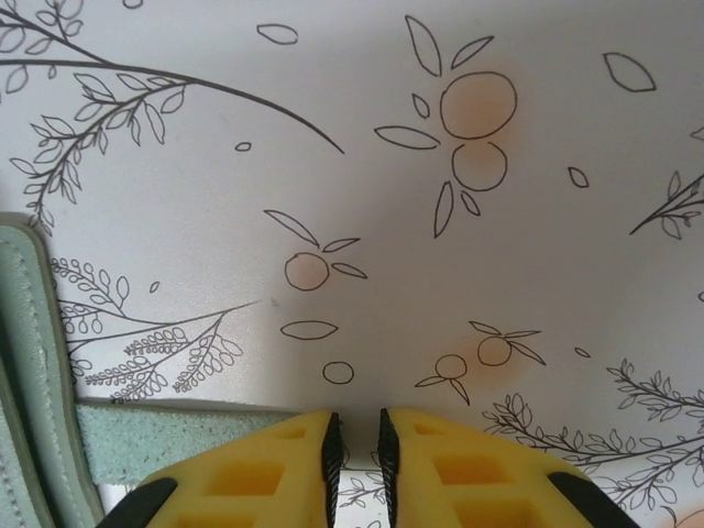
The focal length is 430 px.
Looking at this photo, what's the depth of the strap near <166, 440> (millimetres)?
96 mm

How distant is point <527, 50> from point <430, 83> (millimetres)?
16 mm

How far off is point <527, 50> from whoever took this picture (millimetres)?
69 mm

